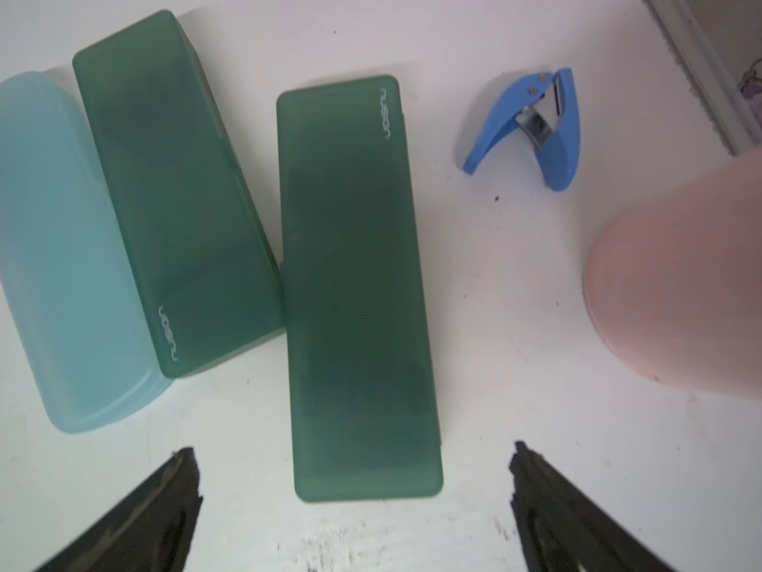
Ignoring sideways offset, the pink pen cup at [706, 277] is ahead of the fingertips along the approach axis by 3.9 cm.
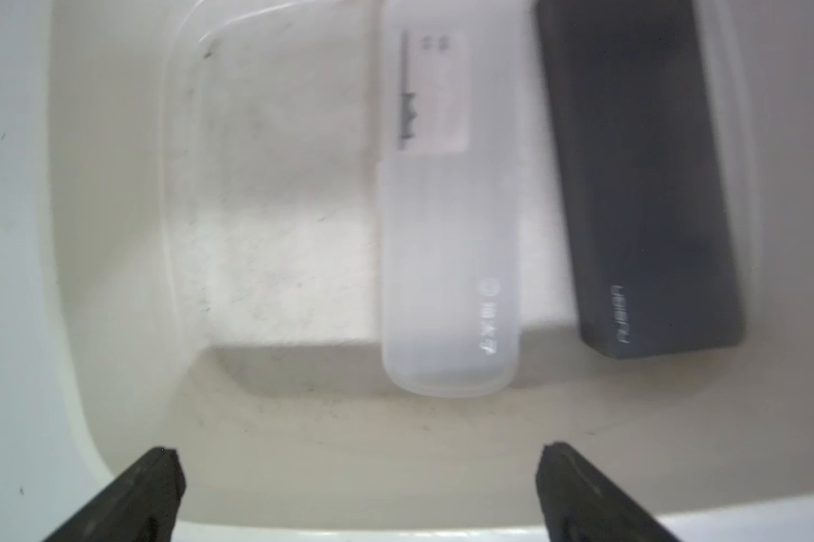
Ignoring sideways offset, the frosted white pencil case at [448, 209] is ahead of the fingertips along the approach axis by 14.9 cm.
